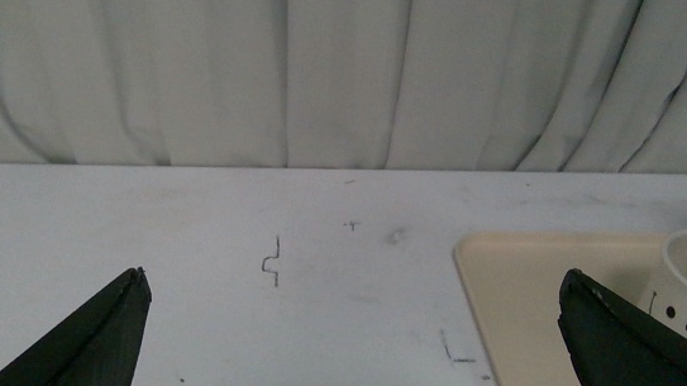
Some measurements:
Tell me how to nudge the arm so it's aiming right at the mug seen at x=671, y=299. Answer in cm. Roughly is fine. 25 right, 18 down
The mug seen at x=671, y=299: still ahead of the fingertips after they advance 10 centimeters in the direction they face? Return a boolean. true
